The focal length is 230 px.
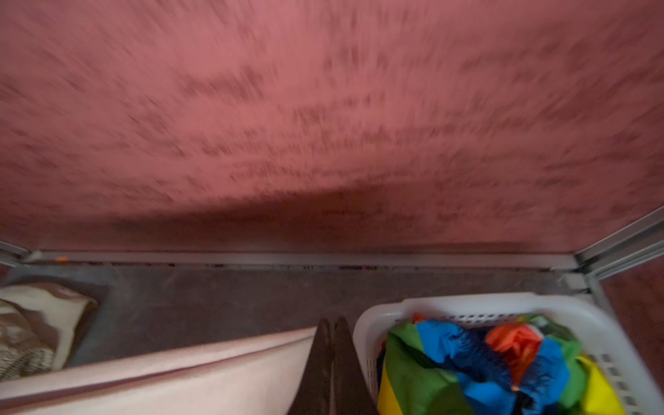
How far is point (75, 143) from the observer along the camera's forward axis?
0.757ft

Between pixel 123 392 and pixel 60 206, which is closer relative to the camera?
pixel 123 392

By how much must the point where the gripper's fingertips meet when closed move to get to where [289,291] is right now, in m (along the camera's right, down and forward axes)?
(-0.065, 0.096, 0.314)

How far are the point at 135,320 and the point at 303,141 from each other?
464mm

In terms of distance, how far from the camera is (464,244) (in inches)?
14.58

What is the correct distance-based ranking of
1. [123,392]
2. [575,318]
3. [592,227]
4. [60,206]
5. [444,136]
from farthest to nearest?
[60,206]
[592,227]
[575,318]
[444,136]
[123,392]

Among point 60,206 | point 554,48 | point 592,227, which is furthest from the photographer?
point 60,206

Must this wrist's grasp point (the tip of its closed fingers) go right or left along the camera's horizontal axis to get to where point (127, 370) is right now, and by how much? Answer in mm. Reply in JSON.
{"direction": "left", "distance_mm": 79}

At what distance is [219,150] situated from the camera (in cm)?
23.0

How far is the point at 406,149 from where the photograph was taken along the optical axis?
8.58 inches

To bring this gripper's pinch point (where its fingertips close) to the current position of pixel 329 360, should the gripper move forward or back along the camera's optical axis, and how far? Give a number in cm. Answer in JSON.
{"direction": "back", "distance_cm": 2.3}

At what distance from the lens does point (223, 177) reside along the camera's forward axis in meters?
0.264

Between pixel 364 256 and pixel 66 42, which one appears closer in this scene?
pixel 66 42

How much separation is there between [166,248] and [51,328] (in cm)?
24.4

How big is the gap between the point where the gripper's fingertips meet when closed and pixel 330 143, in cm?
15.7

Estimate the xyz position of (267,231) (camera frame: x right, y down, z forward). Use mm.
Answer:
(-95, 44, 371)

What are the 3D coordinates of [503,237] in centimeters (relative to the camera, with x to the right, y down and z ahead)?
(26.1, 4.9, 34.5)

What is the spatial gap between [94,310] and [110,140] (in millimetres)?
411

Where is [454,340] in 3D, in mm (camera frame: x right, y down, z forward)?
(132, 135, 243)

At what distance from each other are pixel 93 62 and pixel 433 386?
0.370m

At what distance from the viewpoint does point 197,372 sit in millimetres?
96

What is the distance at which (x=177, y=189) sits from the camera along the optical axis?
288 mm

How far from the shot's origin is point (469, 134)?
201 mm

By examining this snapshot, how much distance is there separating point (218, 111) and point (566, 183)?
0.349 m

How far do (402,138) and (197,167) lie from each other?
0.695 ft

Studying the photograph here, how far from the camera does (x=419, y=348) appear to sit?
24.8cm

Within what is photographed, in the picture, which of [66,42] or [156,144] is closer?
[66,42]
